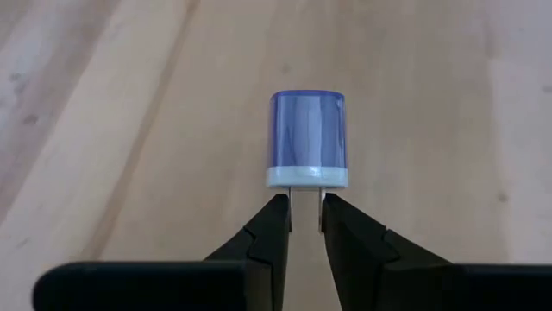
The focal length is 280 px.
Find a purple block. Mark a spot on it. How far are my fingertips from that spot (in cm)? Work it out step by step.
Where the fingertips would meet: at (305, 202), depth ≈ 10.9 cm
Purple block: at (308, 141), depth ≈ 9.9 cm
Forward = object depth - fingertip depth = 9.9 - 10.9 = -1.0 cm
Right of the fingertips ≈ 0.0 cm
Down from the fingertips ≈ -2.3 cm
Distance = sqrt(forward^2 + right^2 + down^2) = sqrt((-1.0)^2 + 0.0^2 + (-2.3)^2) = 2.5 cm
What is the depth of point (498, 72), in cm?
16.6
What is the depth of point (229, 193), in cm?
13.1
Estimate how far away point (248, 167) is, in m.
0.14
